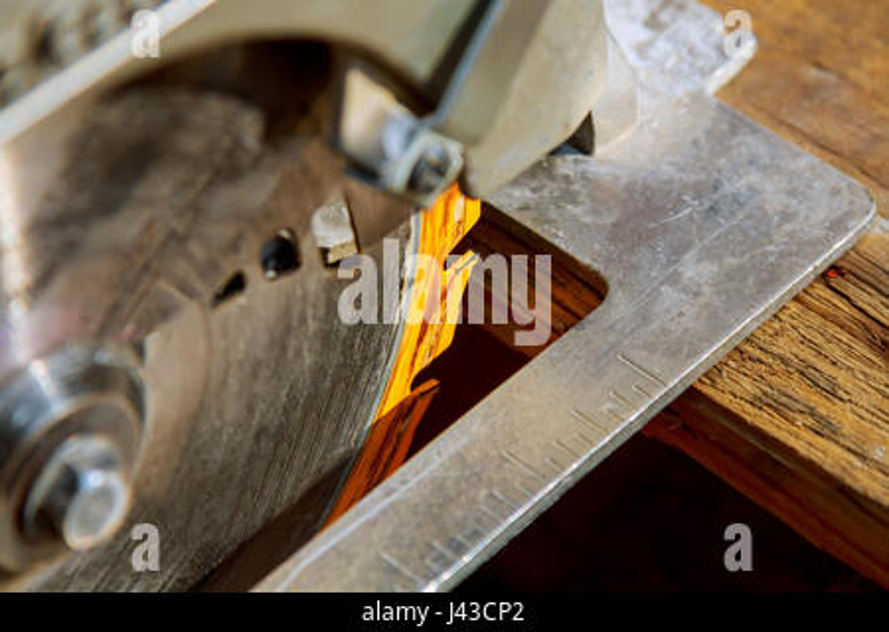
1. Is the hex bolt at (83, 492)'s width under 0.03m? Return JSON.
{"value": true}
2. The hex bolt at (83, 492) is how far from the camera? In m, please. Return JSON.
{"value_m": 0.309}
